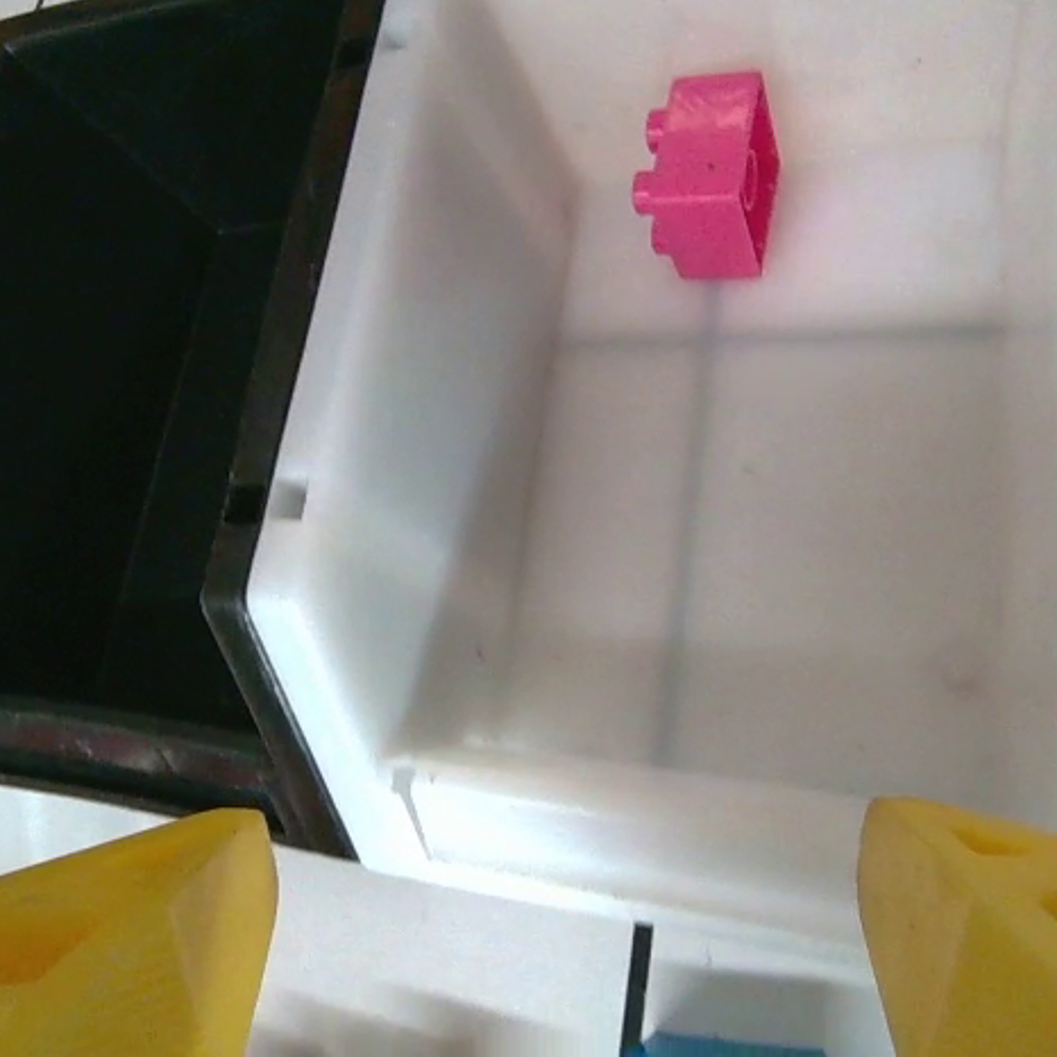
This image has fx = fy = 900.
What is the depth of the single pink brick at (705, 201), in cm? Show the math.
True span ≈ 4.3 cm
Opposite edges: (705, 75), (705, 280)
Span in the image = 280 - 75 = 205 px
Depth = focal length * true span / span in the image = 900 * 4.3 / 205 = 18.9 cm
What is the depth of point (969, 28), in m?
0.168
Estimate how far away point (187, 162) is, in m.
0.241
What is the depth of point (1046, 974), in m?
0.059
